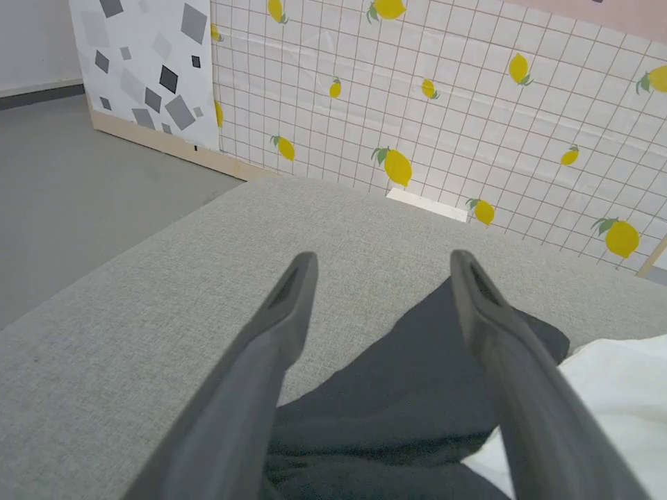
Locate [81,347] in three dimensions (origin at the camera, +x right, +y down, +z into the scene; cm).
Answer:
(-15.3, 5.9, 22.1)

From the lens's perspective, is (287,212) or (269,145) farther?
(269,145)

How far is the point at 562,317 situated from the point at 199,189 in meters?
1.077

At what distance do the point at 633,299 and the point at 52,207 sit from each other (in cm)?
126.0

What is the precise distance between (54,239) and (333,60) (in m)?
0.809

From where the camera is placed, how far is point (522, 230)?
855mm

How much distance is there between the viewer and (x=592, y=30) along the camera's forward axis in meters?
0.595

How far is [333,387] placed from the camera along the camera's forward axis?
0.678ft

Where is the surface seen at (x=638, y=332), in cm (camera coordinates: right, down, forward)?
(26.3, 7.3, 26.7)

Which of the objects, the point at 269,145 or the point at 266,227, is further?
the point at 269,145

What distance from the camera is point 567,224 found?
80.2 centimetres

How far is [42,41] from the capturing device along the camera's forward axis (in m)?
1.392

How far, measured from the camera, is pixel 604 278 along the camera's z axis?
1.101 feet

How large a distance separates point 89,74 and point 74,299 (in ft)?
4.233

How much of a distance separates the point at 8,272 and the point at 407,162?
94.6 cm

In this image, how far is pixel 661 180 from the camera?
0.666m

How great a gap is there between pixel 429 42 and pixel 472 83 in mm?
135

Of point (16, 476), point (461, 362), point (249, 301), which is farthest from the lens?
point (249, 301)

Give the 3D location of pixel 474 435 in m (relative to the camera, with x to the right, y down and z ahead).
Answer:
(0.079, 0.105, 0.187)

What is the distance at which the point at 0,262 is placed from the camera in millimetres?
800

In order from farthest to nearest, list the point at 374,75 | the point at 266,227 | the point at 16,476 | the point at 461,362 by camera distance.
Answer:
1. the point at 374,75
2. the point at 266,227
3. the point at 461,362
4. the point at 16,476

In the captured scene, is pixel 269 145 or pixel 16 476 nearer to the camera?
pixel 16 476

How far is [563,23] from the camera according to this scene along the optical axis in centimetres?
60.8
